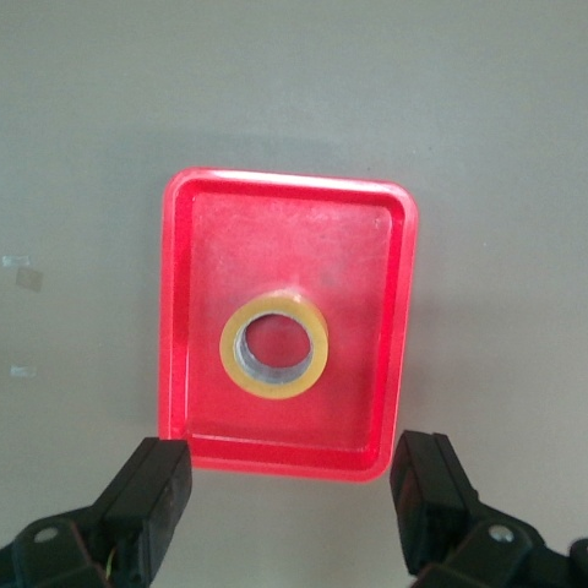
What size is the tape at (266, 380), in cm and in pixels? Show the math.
True span: about 11.2 cm
Opposite edges: (219, 344), (327, 344)
Span in the image = 327 - 219 = 108 px
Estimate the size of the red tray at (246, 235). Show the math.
True span: about 33.2 cm
Opposite edges: (268, 474), (293, 176)
Span in the image = sqrt((293 - 268)^2 + (474 - 176)^2) = 299 px
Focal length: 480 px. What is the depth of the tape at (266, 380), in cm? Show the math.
Depth = focal length * true span / span in the image = 480 * 11.2 / 108 = 49.8 cm
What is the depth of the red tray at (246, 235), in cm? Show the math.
Depth = focal length * true span / span in the image = 480 * 33.2 / 299 = 53.3 cm
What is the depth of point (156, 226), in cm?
52.5
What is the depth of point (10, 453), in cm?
57.6
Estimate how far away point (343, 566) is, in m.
0.585
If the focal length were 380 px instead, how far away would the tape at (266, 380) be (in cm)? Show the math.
Depth = focal length * true span / span in the image = 380 * 11.2 / 108 = 39.4 cm
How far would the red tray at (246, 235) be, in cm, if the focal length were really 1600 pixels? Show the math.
Depth = focal length * true span / span in the image = 1600 * 33.2 / 299 = 177.7 cm
